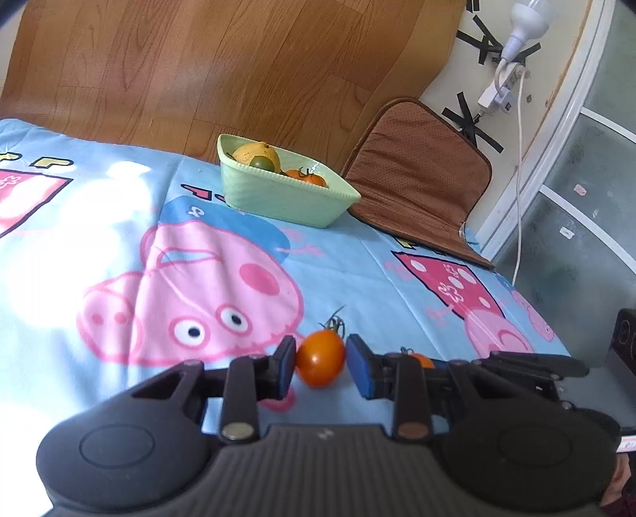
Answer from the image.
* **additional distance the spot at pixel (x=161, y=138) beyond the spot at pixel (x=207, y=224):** 12.6 centimetres
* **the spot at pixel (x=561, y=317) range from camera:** 55.7 centimetres
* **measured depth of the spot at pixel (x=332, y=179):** 41.1 centimetres
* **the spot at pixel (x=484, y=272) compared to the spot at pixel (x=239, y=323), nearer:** the spot at pixel (x=239, y=323)
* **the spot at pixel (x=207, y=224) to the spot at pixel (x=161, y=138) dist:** 25.8 centimetres
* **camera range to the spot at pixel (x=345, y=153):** 51.8 centimetres
